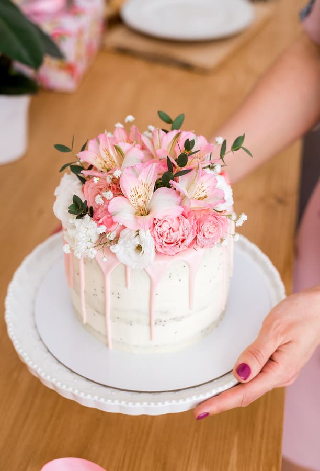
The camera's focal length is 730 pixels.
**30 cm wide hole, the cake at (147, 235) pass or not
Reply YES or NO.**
YES

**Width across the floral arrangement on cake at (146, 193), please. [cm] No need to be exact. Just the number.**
18

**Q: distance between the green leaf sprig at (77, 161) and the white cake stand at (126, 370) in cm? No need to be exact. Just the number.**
20

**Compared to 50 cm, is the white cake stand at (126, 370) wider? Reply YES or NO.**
NO

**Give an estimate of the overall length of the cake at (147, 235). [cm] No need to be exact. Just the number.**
22

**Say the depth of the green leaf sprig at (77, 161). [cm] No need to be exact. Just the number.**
69

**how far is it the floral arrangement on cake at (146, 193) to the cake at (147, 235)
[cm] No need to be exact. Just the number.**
4

